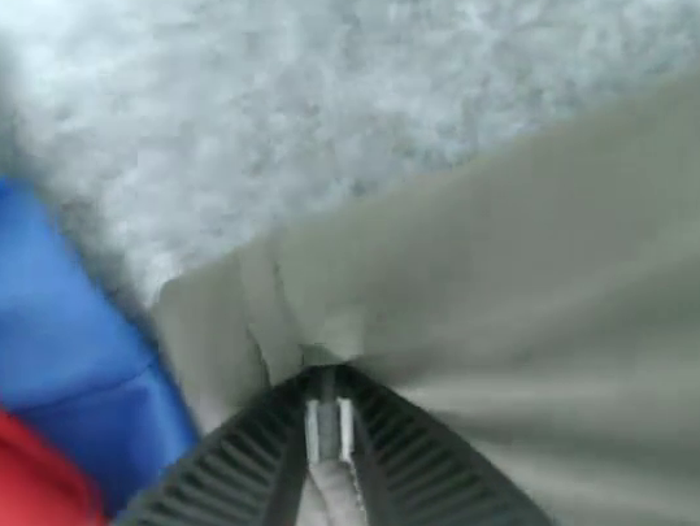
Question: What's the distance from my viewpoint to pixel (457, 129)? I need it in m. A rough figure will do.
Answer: I'd say 0.11 m.

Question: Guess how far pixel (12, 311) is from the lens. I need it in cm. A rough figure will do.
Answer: Close to 11 cm.

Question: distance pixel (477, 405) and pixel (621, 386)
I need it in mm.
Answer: roughly 28 mm

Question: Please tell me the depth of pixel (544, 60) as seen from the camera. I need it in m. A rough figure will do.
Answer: Its depth is about 0.10 m.

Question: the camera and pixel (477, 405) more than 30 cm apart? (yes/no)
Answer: no

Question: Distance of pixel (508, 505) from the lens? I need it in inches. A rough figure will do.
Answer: It's 3 in away.

